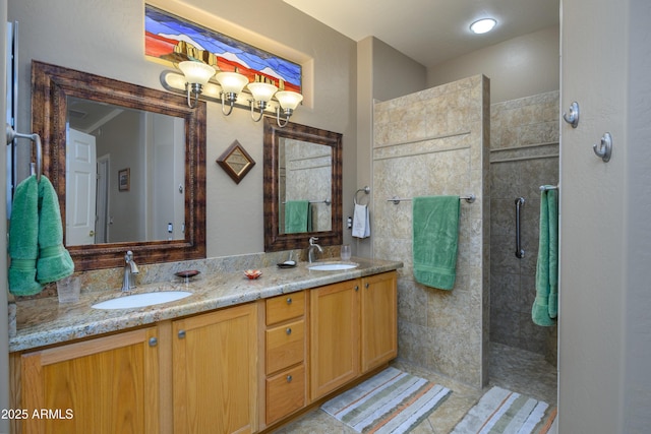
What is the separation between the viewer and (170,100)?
184 cm

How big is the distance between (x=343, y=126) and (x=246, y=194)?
3.78ft

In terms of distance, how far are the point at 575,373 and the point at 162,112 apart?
2.26m

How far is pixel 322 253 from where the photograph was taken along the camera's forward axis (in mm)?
2666

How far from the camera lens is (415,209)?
2.51 meters

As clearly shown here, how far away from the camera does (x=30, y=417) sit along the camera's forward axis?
1.05 meters

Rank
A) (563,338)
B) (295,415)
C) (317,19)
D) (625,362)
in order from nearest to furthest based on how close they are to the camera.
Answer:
(625,362)
(563,338)
(295,415)
(317,19)

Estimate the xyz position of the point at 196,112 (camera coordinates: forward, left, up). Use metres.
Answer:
(1.94, 0.78, 0.64)

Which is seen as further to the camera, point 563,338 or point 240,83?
point 240,83

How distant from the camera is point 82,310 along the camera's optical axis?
1.29m

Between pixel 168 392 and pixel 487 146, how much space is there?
7.94ft

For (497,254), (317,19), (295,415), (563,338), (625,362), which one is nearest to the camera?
(625,362)

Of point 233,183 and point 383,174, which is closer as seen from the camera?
point 233,183

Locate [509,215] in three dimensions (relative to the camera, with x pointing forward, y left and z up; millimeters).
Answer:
(2992, -1720, 10)

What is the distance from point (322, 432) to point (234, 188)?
157cm

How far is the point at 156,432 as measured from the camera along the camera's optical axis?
51.6 inches

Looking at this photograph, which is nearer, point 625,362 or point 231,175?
point 625,362

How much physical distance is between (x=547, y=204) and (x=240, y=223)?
1.79 metres

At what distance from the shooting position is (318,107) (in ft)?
8.66

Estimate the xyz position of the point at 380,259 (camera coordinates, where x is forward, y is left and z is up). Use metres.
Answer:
(2.78, -0.48, -0.37)

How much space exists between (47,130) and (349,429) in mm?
2200

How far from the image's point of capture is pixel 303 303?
1.85m

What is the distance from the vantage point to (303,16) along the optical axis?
2500 millimetres
